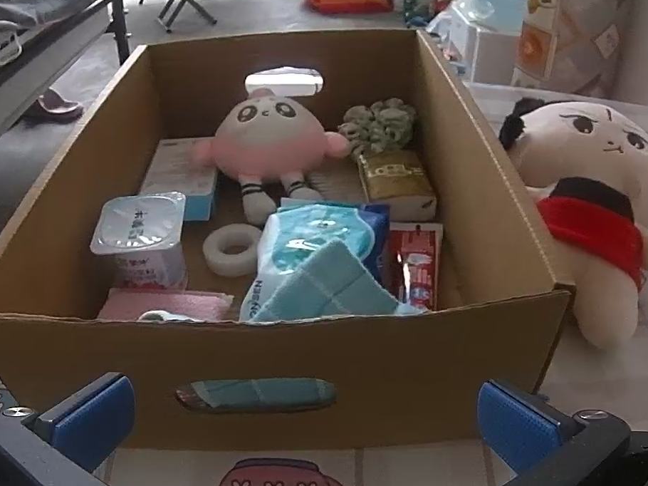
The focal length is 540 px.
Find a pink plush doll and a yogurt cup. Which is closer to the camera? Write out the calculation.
Pink plush doll: pixel (265, 141), depth: about 42.5 cm
Yogurt cup: pixel (144, 241), depth: about 32.8 cm
Comparison: 32.8 < 42.5
Closer to the camera: yogurt cup
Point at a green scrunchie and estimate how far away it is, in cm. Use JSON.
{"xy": [379, 127], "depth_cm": 47.2}
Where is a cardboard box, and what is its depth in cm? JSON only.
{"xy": [347, 377], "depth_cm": 23.0}
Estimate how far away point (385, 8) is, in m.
2.270
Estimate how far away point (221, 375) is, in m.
0.227
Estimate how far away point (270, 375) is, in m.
0.227
